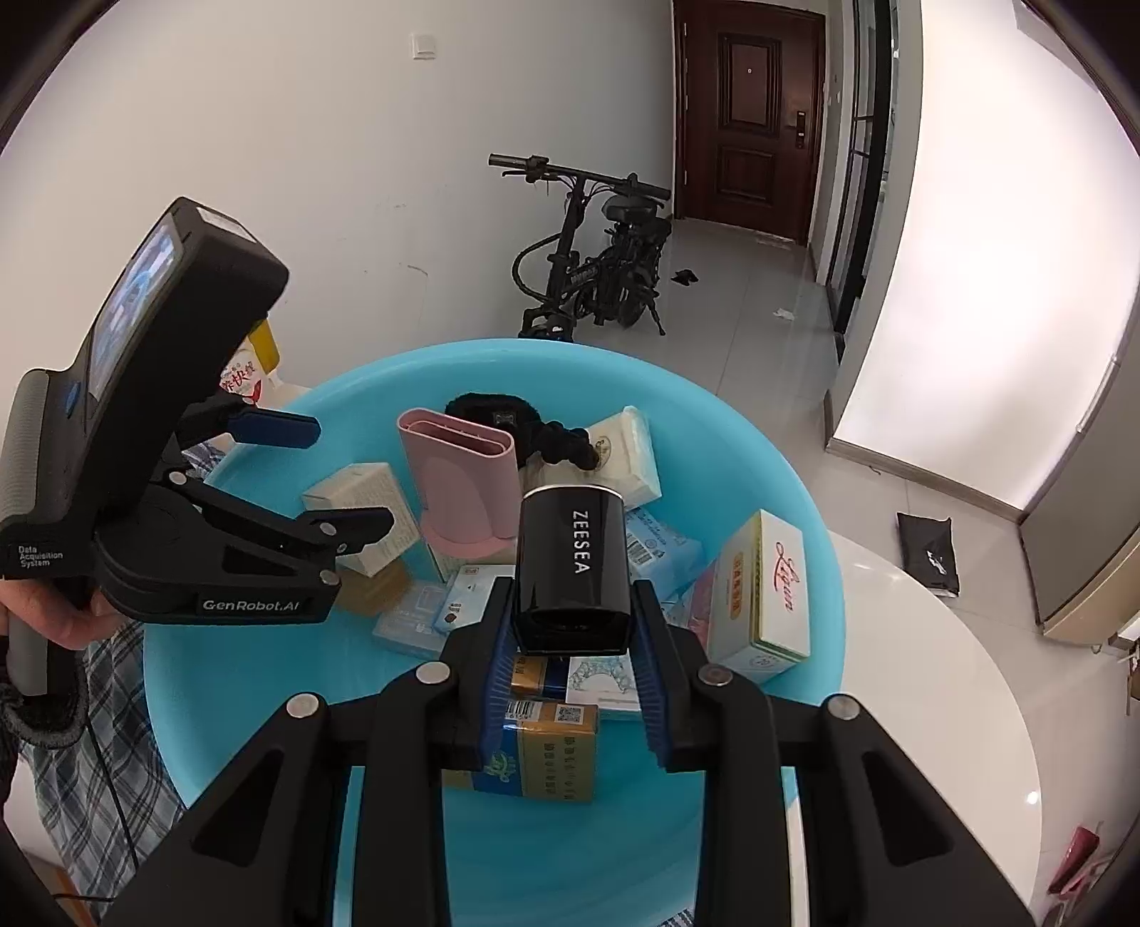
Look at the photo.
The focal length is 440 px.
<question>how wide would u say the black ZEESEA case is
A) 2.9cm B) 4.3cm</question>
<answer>A</answer>
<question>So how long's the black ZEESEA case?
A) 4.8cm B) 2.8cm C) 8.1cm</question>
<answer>A</answer>
